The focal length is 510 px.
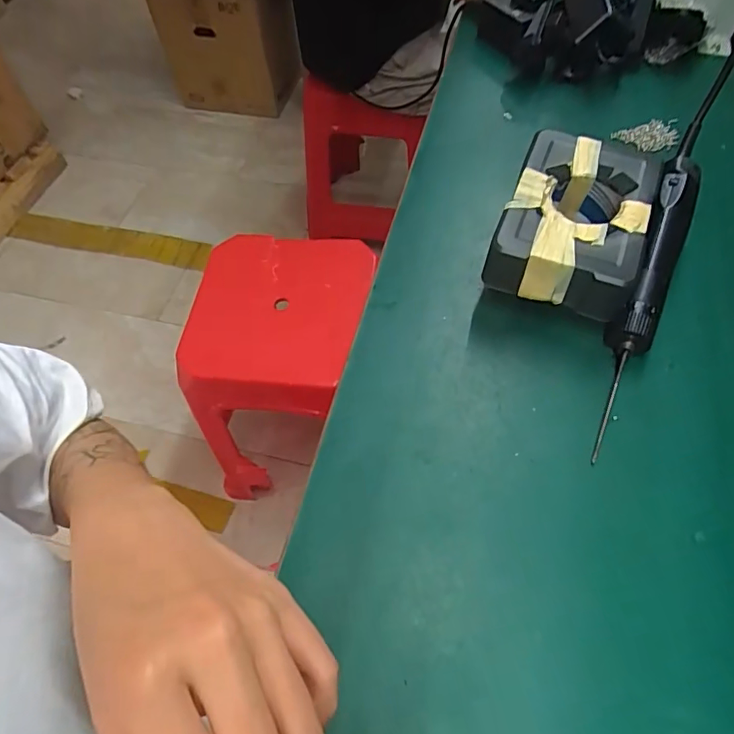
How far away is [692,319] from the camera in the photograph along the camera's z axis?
1.426 ft

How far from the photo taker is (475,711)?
307 mm

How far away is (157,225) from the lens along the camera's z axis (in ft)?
5.604

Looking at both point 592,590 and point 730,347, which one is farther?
point 730,347

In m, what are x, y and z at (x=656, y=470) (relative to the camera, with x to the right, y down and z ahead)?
(0.216, 0.077, 0.380)

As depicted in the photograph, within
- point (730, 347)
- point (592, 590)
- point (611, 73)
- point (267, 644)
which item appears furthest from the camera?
point (611, 73)

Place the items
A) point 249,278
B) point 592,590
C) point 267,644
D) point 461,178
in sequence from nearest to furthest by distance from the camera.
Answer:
point 267,644
point 592,590
point 461,178
point 249,278

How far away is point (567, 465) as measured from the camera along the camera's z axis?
1.255ft

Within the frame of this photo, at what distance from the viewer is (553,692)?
1.019ft

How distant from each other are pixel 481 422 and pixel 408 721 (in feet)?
0.673

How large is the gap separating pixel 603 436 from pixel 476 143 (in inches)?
14.98

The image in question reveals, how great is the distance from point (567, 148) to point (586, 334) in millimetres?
174

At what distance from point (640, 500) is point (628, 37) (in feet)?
1.866

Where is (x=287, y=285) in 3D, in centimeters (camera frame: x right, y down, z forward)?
(-13.0, -13.2, 82.8)

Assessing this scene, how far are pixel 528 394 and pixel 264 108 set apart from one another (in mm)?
2023

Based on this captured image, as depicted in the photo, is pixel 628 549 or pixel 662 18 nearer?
pixel 628 549

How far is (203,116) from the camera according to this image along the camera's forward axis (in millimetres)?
1988

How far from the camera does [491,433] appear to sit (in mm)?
397

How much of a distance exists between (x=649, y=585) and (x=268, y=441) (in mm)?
1024

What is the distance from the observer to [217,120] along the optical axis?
1.963 m

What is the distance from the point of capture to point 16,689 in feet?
0.633

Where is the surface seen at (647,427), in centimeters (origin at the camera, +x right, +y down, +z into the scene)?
(21.8, 4.7, 39.7)
